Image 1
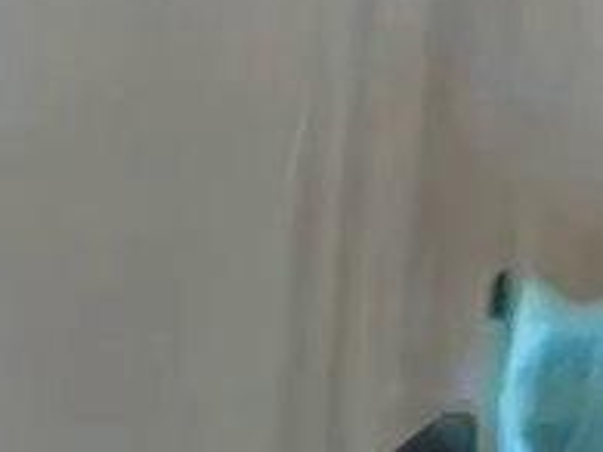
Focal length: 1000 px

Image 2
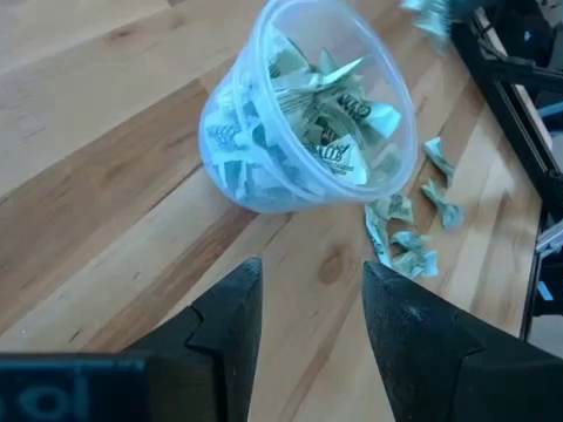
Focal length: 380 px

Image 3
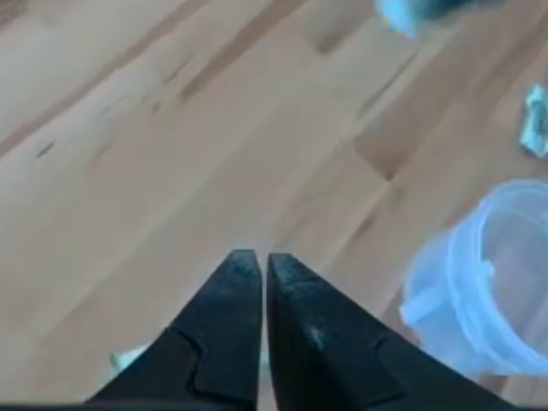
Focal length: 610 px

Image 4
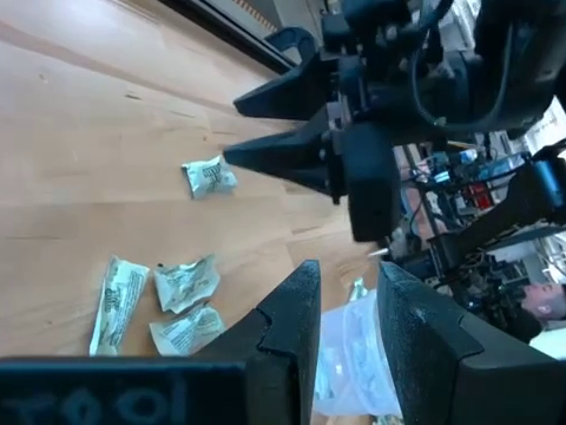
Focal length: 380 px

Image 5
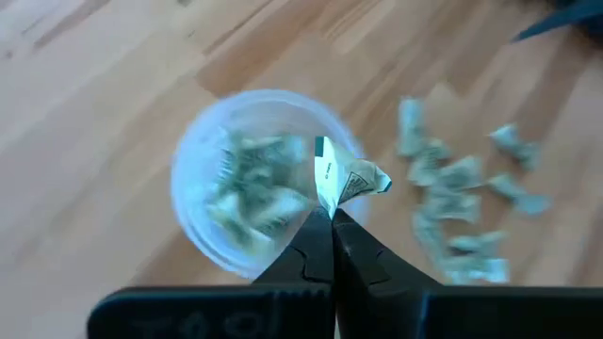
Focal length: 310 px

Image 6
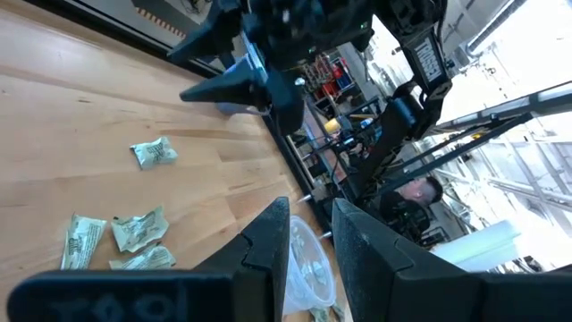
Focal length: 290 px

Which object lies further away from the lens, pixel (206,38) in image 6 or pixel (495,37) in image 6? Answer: I think pixel (495,37) in image 6.
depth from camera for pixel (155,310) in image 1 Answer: Its depth is about 14.4 cm.
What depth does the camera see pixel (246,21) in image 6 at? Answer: Around 27.1 cm.
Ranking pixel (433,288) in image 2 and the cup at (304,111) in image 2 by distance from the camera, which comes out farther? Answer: Pixel (433,288) in image 2, I'd say.
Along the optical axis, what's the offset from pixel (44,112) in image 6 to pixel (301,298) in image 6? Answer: 6.0 cm, approximately.
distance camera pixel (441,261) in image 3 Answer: It's about 36.0 cm away.
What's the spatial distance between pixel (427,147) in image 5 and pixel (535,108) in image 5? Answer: That's roughly 15.4 cm.
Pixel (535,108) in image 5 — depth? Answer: 33.2 cm, roughly.
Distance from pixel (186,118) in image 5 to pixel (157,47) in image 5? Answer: My estimate is 7.0 cm.
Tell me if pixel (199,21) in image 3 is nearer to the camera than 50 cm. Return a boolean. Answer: True
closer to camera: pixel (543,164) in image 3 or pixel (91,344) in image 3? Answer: That would be pixel (91,344) in image 3.
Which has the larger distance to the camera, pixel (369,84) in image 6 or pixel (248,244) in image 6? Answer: I'd go with pixel (369,84) in image 6.
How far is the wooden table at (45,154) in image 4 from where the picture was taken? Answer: 20.8 cm.
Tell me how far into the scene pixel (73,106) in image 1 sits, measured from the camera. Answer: It's roughly 14.9 cm from the lens.
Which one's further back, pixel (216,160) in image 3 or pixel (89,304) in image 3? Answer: Pixel (216,160) in image 3 is more distant.
